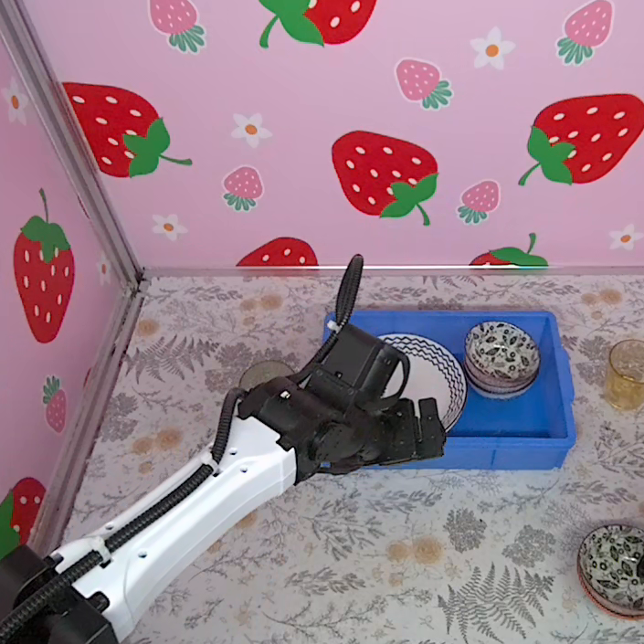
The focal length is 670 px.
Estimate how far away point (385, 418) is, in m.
0.71
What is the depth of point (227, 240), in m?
1.22
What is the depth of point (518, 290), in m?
1.22
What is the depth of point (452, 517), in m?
0.94
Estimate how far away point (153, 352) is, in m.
1.13
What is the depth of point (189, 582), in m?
0.88
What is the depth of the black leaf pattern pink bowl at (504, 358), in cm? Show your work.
Edge pixels: (465, 358), (542, 358)
Real span ≈ 11.8 cm
Apparent span = 542 - 465 = 77 px
Depth = focal length · real span / apparent span = 670 · 11.8 / 77 = 102.7 cm
